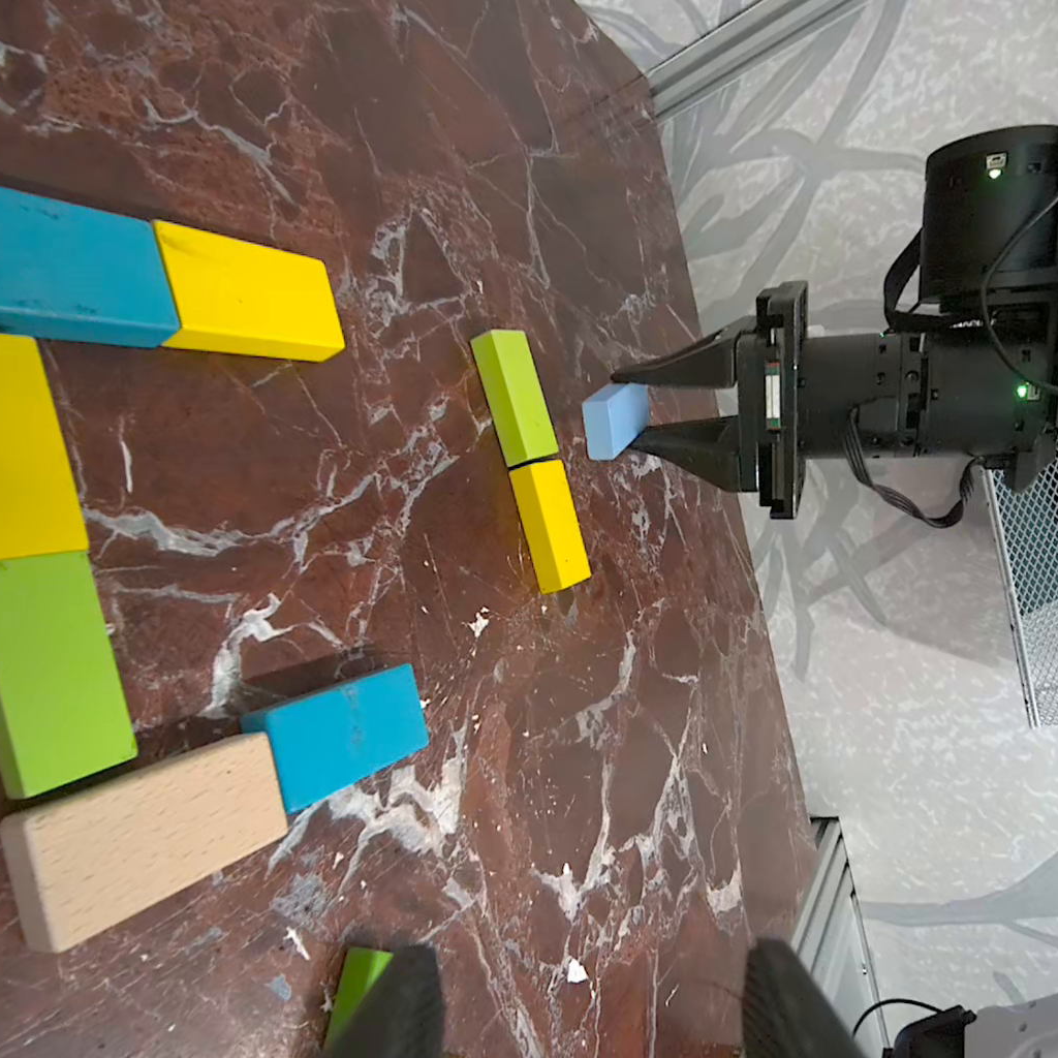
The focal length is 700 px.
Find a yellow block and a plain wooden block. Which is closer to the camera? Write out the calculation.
Yellow block: pixel (257, 305), depth ~ 22.3 cm
Plain wooden block: pixel (133, 838), depth ~ 16.8 cm
Depths: 16.8 < 22.3
Closer to the camera: plain wooden block
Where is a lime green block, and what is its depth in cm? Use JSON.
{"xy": [361, 959], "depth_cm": 22.3}
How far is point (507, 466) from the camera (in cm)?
34.8
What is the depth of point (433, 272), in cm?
32.7
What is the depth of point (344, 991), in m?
0.220
